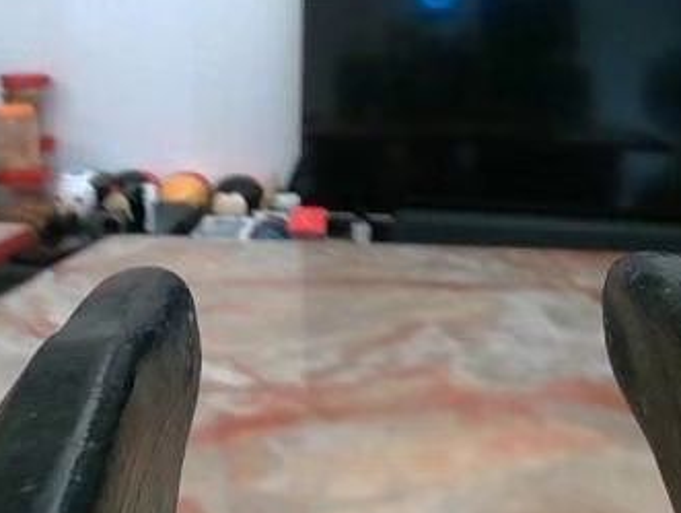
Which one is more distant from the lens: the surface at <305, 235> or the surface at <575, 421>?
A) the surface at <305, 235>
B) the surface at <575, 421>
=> A
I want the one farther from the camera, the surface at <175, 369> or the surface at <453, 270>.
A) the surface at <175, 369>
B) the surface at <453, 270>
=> B
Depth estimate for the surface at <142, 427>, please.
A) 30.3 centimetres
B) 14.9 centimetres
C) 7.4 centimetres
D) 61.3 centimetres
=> C
